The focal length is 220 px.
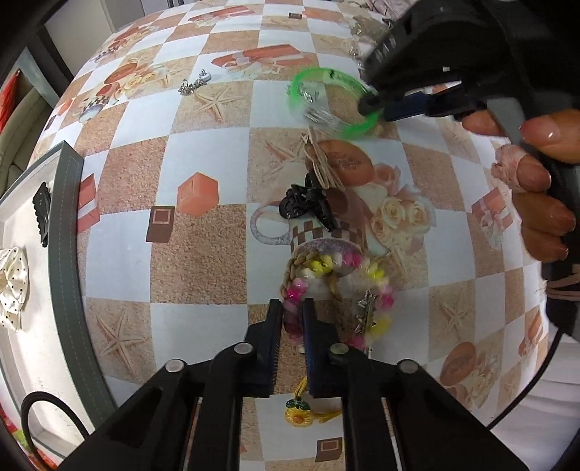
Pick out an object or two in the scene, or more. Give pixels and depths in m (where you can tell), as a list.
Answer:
- green bangle (333, 101)
- grey-rimmed tray (65, 232)
- yellow flower charm (299, 411): 0.115 m
- small silver star clip (366, 313): 0.135 m
- black clip (41, 213)
- checkered tablecloth (203, 275): 0.130 m

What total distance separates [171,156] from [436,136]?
0.828ft

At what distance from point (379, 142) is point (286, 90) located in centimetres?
9.5

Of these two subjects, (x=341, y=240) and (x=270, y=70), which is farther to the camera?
(x=270, y=70)

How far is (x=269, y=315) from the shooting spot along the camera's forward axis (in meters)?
0.102

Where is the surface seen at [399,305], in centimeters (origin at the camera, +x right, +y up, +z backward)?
(7.6, -4.1, -14.2)

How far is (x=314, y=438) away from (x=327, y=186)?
0.586 ft

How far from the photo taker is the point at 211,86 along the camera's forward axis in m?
0.156

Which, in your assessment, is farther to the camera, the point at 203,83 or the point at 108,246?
the point at 203,83

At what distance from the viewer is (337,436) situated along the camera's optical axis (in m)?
0.119

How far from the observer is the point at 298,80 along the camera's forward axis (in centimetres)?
14.8

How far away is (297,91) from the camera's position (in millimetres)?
151

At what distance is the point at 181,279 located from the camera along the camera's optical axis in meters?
0.128

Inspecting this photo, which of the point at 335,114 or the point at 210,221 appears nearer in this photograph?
the point at 210,221

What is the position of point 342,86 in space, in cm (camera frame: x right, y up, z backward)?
(4.8, 15.6, -17.1)

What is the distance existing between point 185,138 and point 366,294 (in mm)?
176

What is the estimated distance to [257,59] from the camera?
169 millimetres

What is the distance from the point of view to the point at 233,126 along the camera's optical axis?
0.151 meters
